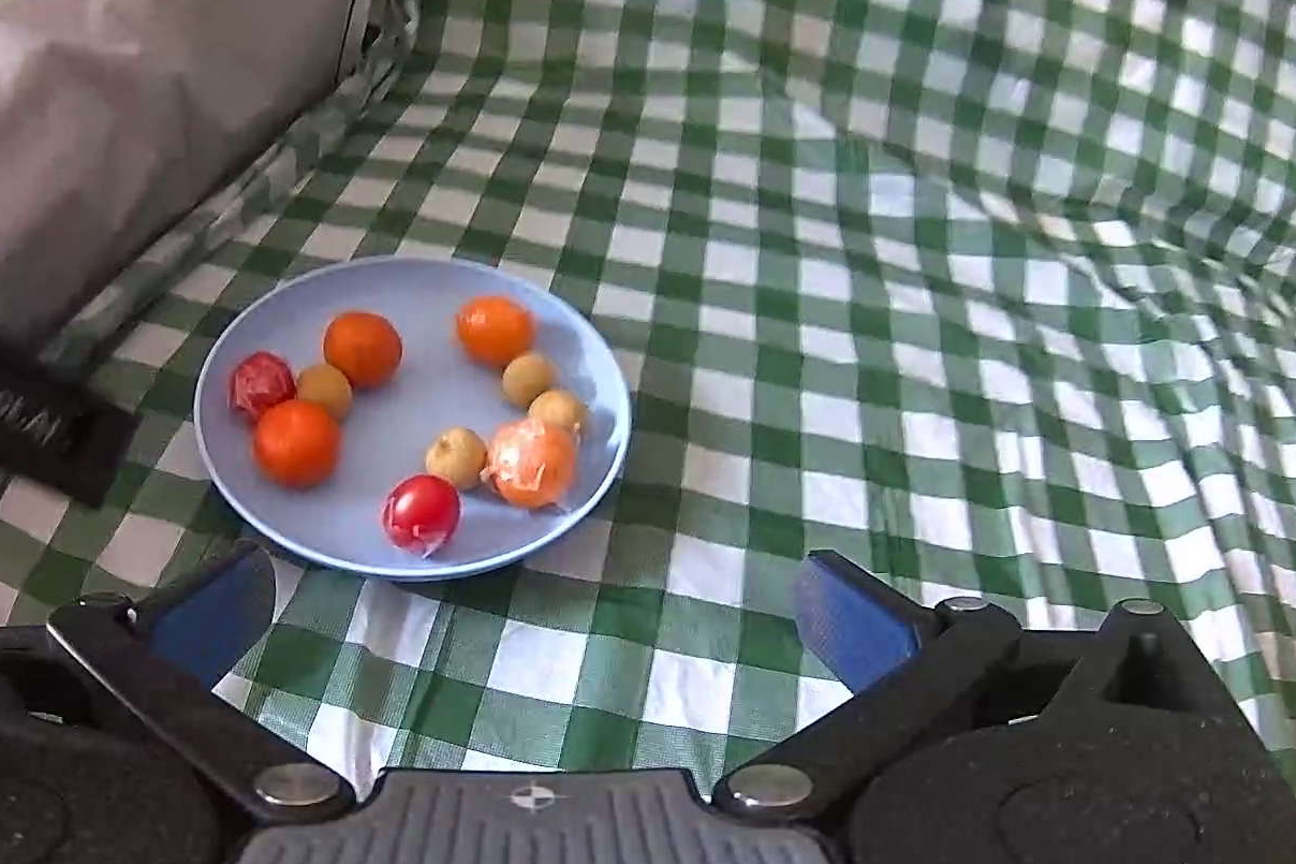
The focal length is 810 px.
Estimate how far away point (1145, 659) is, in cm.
6.9
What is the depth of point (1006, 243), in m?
0.515
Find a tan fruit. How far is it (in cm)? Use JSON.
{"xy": [457, 455], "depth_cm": 33.7}
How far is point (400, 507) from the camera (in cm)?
31.1
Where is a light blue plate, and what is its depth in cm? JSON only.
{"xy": [332, 523], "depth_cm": 32.4}
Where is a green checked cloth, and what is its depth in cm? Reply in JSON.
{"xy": [940, 106], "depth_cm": 60.0}
